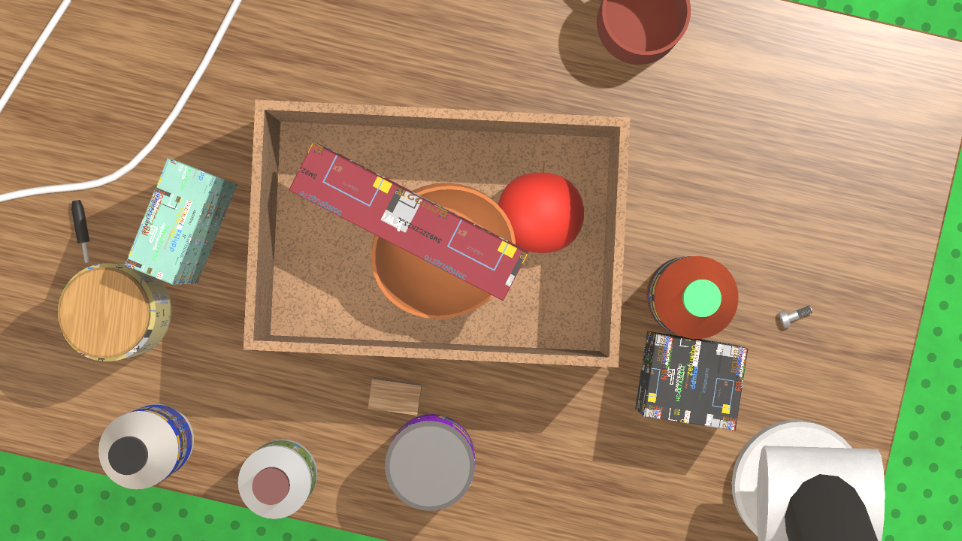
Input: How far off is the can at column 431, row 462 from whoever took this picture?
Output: About 6.9 ft.
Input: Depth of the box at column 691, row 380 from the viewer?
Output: 6.9 ft, roughly.
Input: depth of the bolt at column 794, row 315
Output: About 7.3 ft from the camera.
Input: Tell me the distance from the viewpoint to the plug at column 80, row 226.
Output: The camera is 7.3 ft from the plug at column 80, row 226.
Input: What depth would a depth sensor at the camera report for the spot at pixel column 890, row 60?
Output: 7.3 ft or so.
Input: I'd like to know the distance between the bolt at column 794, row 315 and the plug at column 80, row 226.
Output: Estimated: 2.0 ft.
